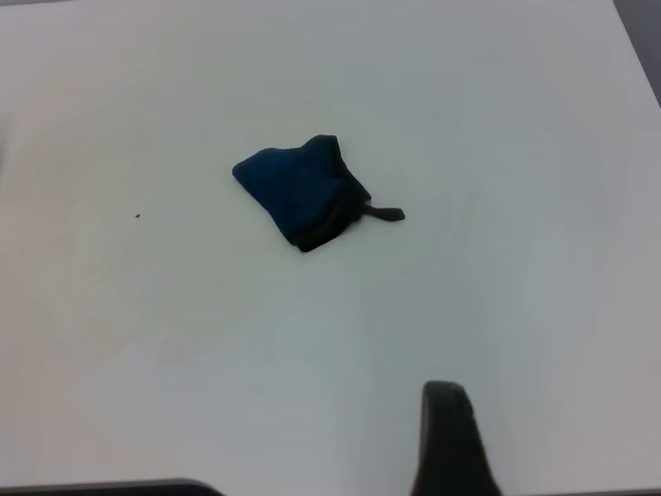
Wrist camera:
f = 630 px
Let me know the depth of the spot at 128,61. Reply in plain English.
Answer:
Maybe 0.69 m.
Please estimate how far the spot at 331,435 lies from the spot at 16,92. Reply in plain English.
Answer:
I'd say 0.50 m.
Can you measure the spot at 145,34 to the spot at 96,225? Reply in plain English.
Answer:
About 0.26 m, straight-line.
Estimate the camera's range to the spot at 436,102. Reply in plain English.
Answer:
Close to 0.64 m.
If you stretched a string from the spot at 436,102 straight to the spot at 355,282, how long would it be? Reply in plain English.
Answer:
Somewhere around 0.22 m.
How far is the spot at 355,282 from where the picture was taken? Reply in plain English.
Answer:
Estimated at 0.54 m.
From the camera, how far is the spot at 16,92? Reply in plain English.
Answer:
Looks like 0.68 m.
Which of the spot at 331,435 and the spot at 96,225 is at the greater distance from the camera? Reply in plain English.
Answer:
The more distant is the spot at 96,225.
